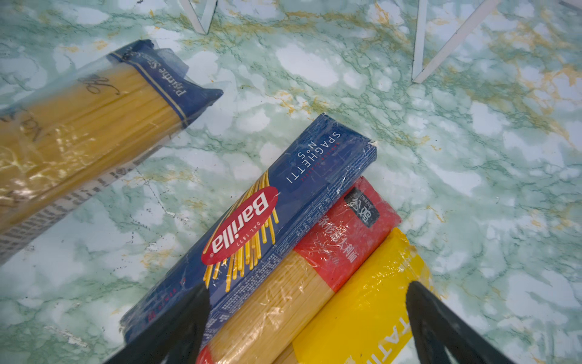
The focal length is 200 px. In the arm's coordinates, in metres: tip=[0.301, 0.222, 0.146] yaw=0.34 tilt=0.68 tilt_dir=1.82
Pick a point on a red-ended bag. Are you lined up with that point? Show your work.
Red-ended bag: at (315, 283)
Spot straight below the gripper: (297, 256)
Error right in the picture ≈ 0.016 m
Error up in the picture ≈ -0.024 m
Picture right, in the arm's axes = (cos(yaw), sin(yaw)) = (cos(0.34), sin(0.34)) = (0.943, 0.333)
Picture up, in the arm's axes = (-sin(yaw), cos(yaw)) = (-0.333, 0.943)
Move = error right × picture right + error up × picture up = 0.016 × (0.943, 0.333) + (-0.024) × (-0.333, 0.943) = (0.023, -0.017) m
Goal = tip + move = (0.301, 0.222) + (0.023, -0.017) = (0.324, 0.205) m
Length of the move = √(0.023² + (-0.017)²) = 0.029 m
Lined up (within 0.02 m)? 0.029 ≥ 0.02, so no
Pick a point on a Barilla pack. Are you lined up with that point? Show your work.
Barilla pack: at (252, 220)
Spot straight below the gripper: (297, 256)
Error right in the picture ≈ -0.040 m
Error up in the picture ≈ 0.031 m
Picture right, in the arm's axes = (cos(yaw), sin(yaw)) = (cos(0.34), sin(0.34)) = (0.943, 0.333)
Picture up, in the arm's axes = (-sin(yaw), cos(yaw)) = (-0.333, 0.943)
Move = error right × picture right + error up × picture up = -0.040 × (0.943, 0.333) + 0.031 × (-0.333, 0.943) = (-0.048, 0.016) m
Goal = tip + move = (0.301, 0.222) + (-0.048, 0.016) = (0.253, 0.238) m
Length of the move = √((-0.048)² + 0.016²) = 0.051 m
Lined up (within 0.02 m)? 0.051 ≥ 0.02, so no
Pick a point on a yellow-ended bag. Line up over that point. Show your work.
Yellow-ended bag: at (362, 299)
Spot straight below the gripper: (297, 256)
Error right in the picture ≈ 0.061 m
Error up in the picture ≈ -0.037 m
Picture right, in the arm's axes = (cos(yaw), sin(yaw)) = (cos(0.34), sin(0.34)) = (0.943, 0.333)
Picture up, in the arm's axes = (-sin(yaw), cos(yaw)) = (-0.333, 0.943)
Move = error right × picture right + error up × picture up = 0.061 × (0.943, 0.333) + (-0.037) × (-0.333, 0.943) = (0.070, -0.015) m
Goal = tip + move = (0.301, 0.222) + (0.070, -0.015) = (0.371, 0.207) m
Length of the move = √(0.070² + (-0.015)²) = 0.072 m
Lined up to begin with (within 0.02 m)? 0.072 ≥ 0.02, so no
